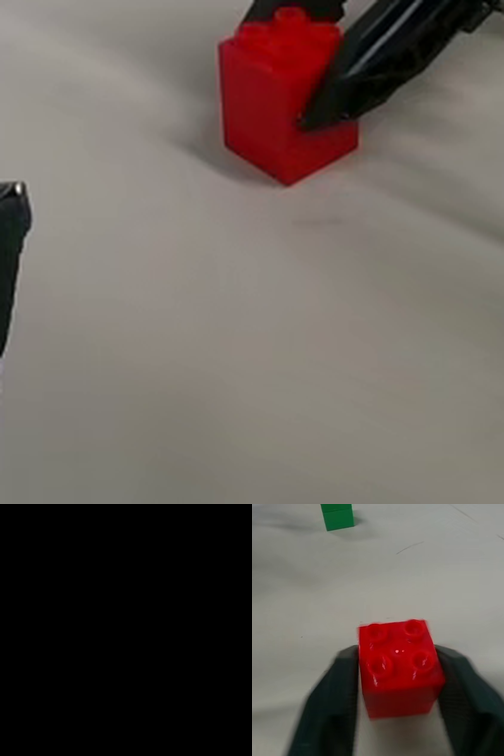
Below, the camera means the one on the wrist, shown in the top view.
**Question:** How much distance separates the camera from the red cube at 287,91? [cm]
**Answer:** 26.7

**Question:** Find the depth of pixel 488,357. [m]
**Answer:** 0.237

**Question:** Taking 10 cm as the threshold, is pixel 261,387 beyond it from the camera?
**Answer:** Yes

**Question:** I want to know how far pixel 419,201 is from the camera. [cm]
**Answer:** 29.0

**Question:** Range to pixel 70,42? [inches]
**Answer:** 15.0

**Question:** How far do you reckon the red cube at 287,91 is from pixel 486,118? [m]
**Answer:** 0.090

